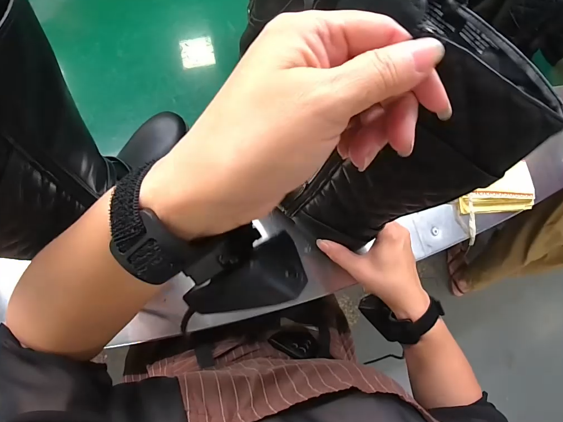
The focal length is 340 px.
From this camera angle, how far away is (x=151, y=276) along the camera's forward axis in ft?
0.470

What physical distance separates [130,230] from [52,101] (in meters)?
0.146

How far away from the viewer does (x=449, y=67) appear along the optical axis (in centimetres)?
13.6

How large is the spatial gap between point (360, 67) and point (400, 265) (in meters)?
0.279

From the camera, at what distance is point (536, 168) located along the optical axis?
120.8 centimetres

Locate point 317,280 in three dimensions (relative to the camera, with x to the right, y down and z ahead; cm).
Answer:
(4.8, 9.6, 45.8)

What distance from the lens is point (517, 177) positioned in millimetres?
492

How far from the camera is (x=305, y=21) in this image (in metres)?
0.115

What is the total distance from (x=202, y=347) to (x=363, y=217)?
28.8 cm

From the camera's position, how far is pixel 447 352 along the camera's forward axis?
0.334 meters

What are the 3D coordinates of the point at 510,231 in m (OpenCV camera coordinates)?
(0.727, 0.086, 0.914)

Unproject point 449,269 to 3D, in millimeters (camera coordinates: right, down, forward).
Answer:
(671, 253, 1245)

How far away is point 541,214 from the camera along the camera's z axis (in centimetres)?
74.2

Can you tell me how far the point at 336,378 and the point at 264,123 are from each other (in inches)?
8.40

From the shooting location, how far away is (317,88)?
107 mm

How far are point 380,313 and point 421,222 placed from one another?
17.4 cm

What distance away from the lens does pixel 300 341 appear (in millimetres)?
467
